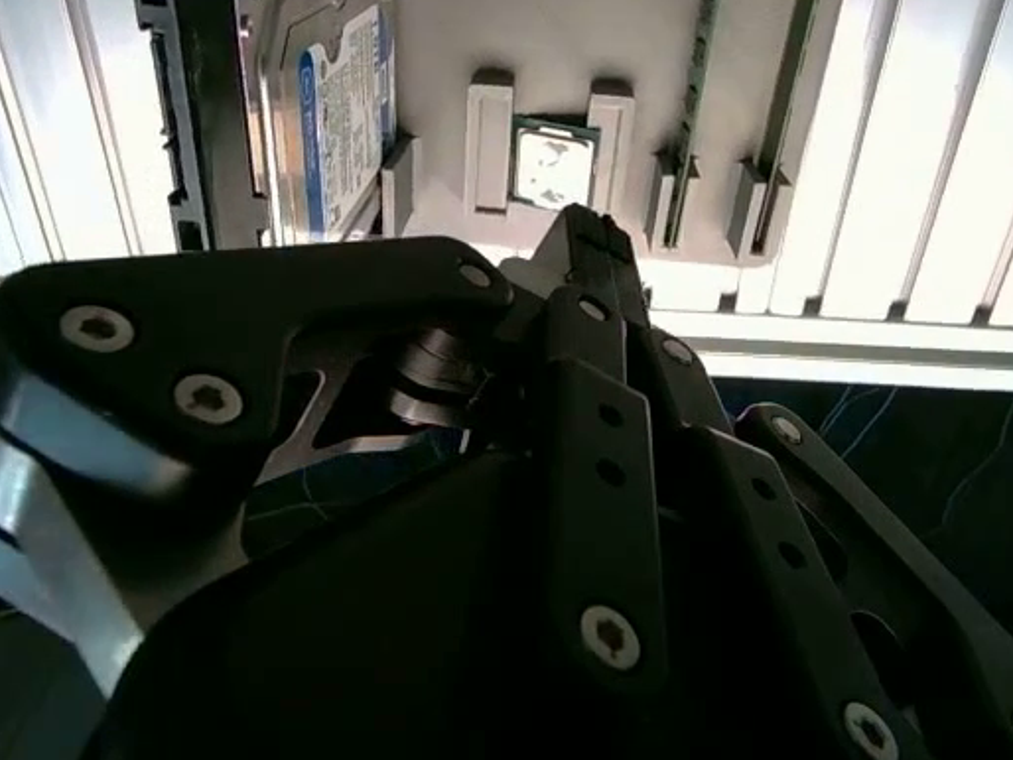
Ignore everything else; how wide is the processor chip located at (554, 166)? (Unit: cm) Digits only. 3.3
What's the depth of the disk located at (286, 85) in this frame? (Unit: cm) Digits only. 18.8
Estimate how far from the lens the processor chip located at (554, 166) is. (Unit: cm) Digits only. 32.0
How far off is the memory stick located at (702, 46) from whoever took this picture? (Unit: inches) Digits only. 11.2
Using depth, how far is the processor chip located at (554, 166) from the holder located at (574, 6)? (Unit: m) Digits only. 0.062
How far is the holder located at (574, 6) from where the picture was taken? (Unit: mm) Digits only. 296
